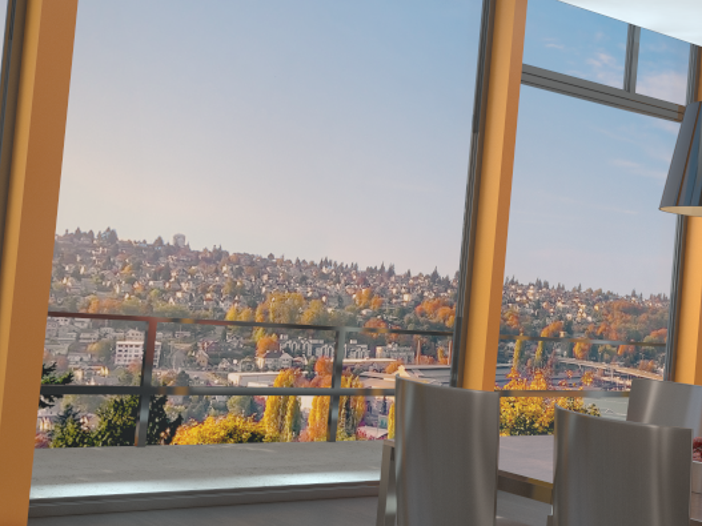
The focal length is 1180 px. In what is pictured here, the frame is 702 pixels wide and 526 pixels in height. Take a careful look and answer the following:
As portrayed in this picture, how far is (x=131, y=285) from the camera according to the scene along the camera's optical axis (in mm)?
5909

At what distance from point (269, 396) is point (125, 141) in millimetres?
1633

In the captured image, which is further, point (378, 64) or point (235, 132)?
point (378, 64)

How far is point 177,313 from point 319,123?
137 cm

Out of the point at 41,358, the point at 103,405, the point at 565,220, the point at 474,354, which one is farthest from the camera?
the point at 565,220

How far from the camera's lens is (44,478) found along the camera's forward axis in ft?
18.6

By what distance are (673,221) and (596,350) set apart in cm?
124

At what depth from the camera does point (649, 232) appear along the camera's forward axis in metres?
8.61

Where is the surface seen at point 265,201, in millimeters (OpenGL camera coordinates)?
(-465, 334, -6412)

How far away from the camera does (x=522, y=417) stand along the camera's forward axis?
7832mm

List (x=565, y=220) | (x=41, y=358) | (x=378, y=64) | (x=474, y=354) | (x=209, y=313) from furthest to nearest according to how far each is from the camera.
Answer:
(x=565, y=220), (x=474, y=354), (x=378, y=64), (x=209, y=313), (x=41, y=358)

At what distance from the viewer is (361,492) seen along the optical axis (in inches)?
273

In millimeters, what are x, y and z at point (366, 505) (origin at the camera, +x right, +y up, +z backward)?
(88, -1360, -6678)

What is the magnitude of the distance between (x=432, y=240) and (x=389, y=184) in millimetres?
487

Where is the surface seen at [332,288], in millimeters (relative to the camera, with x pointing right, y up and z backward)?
(-108, -143, -6744)

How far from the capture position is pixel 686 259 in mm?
8829

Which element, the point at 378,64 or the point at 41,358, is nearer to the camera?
the point at 41,358

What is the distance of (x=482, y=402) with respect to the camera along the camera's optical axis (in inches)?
147

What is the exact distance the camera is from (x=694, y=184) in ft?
12.3

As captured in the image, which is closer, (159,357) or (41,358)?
(41,358)

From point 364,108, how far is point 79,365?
7.39 ft

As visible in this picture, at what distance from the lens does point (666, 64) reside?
864cm

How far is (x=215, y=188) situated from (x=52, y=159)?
1.04 m
